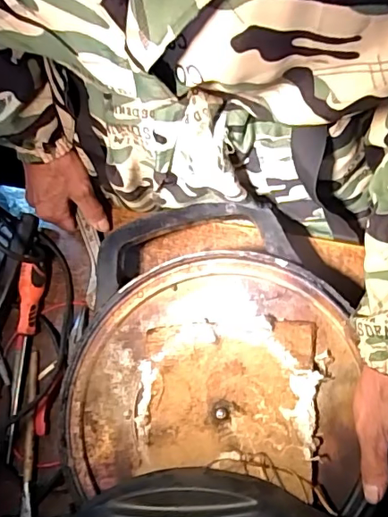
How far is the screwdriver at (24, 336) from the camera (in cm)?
55.3
